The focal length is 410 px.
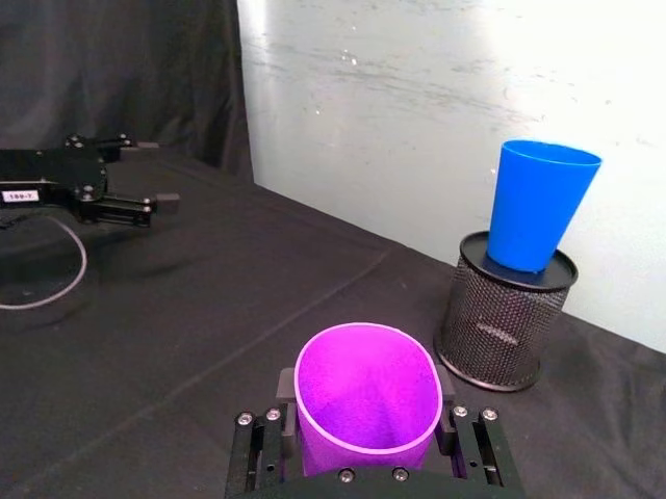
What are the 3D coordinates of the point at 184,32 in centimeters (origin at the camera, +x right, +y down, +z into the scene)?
(-29.0, -42.7, 79.7)

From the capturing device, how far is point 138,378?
0.298 m

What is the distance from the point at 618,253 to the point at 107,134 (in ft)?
3.005

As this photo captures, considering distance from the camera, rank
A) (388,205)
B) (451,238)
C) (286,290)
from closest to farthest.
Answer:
(286,290) < (451,238) < (388,205)

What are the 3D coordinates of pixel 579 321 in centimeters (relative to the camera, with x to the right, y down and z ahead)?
(24.7, 7.2, 40.7)

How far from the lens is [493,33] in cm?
64.4

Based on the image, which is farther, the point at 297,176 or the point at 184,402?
the point at 297,176

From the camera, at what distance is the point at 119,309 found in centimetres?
36.5

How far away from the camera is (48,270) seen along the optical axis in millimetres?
404

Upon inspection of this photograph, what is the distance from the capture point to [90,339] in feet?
1.078

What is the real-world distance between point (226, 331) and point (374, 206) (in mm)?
608

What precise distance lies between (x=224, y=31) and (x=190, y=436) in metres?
0.837

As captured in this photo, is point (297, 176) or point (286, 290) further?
point (297, 176)

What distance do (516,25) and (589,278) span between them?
422 millimetres

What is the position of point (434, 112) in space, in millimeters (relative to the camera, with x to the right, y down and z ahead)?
(187, -252, 748)

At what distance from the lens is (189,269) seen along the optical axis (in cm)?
43.2

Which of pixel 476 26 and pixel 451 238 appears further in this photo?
pixel 451 238

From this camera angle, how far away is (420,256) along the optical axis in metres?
0.498

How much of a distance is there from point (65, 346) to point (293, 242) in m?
0.262

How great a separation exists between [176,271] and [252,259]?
0.082m

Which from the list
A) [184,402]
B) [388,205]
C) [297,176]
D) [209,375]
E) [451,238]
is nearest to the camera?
[184,402]

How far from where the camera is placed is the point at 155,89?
79.9 centimetres

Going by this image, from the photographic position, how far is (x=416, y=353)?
0.154 metres
